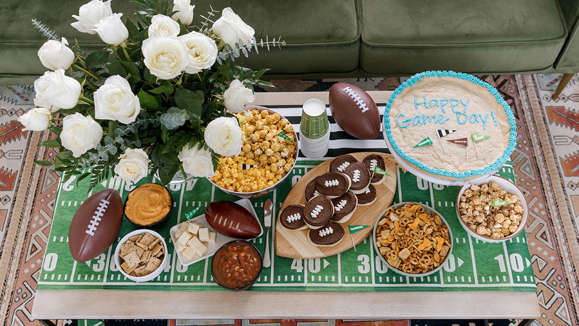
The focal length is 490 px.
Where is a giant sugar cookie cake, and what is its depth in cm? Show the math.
Pixel: (450, 125)
Endpoints: (386, 108), (514, 142)
Size in the image = √((514 − 386)² + (142 − 108)²) = 132 px
Physical size ≈ 31.1 cm
Distance from the camera = focal length × physical size / size in the image = 490 × 31.1 / 132 = 115.4 cm
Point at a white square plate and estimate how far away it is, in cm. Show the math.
Pixel: (217, 235)
Endpoints: (177, 253), (255, 210)
Size in the image = √((255 − 177)² + (253 − 210)²) = 89 px
Physical size ≈ 20.9 cm
Distance from the camera = focal length × physical size / size in the image = 490 × 20.9 / 89 = 115.1 cm
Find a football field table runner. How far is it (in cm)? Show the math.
Pixel: (301, 273)
Endpoints: (51, 238), (527, 249)
Size in the image = √((527 − 51)² + (249 − 238)²) = 476 px
Physical size ≈ 111.0 cm
Distance from the camera = focal length × physical size / size in the image = 490 × 111.0 / 476 = 114.3 cm
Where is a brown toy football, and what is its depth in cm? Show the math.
Pixel: (95, 225)
Endpoints: (76, 260), (114, 189)
Size in the image = √((114 − 76)² + (260 − 189)²) = 81 px
Physical size ≈ 18.1 cm
Distance from the camera = focal length × physical size / size in the image = 490 × 18.1 / 81 = 109.5 cm
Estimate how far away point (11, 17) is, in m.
1.54
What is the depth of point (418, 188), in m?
1.23
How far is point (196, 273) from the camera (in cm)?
114.2
